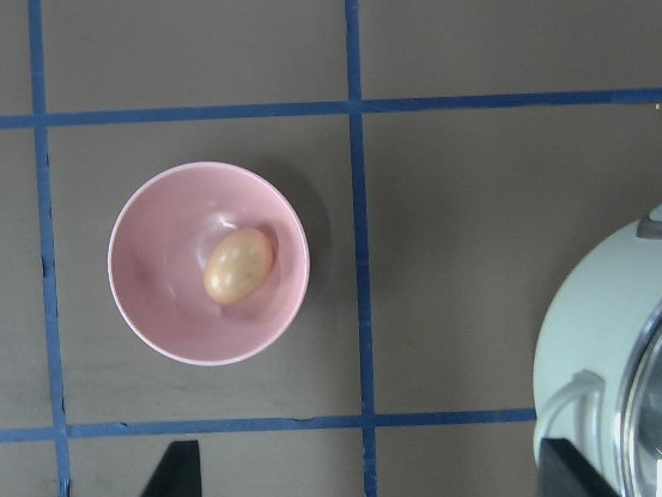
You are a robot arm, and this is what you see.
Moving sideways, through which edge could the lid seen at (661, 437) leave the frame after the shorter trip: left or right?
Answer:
right
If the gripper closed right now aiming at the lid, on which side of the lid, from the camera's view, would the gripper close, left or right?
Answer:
left
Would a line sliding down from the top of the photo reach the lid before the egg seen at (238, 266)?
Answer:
no
